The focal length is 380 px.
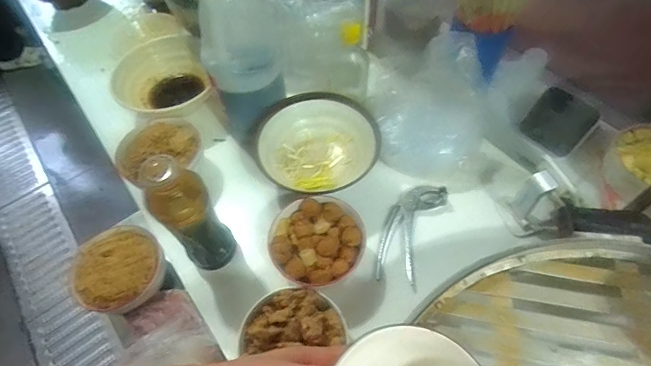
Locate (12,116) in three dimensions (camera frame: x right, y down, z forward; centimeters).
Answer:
(-165.2, -35.2, 202.7)

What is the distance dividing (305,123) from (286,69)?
0.092 m

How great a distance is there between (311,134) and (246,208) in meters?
0.190

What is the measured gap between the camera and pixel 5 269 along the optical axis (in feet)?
4.966

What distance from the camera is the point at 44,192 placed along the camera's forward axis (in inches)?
68.38

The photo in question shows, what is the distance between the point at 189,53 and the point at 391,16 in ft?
1.536

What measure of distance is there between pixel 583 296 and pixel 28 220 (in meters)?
2.003

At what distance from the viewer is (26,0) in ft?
2.998

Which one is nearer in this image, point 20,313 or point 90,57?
point 90,57

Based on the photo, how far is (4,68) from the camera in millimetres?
2232

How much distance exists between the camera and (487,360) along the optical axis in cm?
41.1

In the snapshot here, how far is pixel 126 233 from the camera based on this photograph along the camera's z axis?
59.8cm

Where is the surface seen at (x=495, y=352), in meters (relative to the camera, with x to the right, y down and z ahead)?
(0.184, 0.184, 0.418)

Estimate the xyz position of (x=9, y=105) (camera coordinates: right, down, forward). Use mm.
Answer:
(-1634, -398, 1986)

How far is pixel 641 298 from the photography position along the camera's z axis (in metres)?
0.449

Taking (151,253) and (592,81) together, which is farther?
(592,81)

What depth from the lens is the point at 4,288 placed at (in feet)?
4.902

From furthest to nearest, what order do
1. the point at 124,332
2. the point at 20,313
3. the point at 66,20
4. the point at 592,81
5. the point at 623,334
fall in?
the point at 20,313 → the point at 66,20 → the point at 592,81 → the point at 124,332 → the point at 623,334

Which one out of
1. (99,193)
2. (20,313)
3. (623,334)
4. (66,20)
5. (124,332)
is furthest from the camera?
(99,193)

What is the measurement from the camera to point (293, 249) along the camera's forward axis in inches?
20.42

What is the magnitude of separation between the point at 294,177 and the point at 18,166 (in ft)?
6.218

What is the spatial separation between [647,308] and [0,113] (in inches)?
103.34
